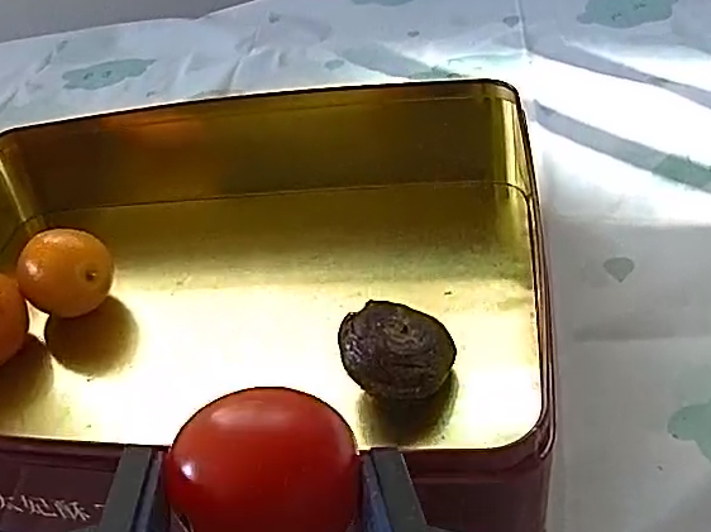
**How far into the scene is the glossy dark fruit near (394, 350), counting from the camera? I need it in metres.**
Close to 0.225 metres.

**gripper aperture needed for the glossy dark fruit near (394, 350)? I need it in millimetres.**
36 millimetres, roughly.

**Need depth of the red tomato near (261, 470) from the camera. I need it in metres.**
Roughly 0.109 metres.

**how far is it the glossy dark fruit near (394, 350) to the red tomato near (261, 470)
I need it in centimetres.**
Estimated: 12.2 centimetres.

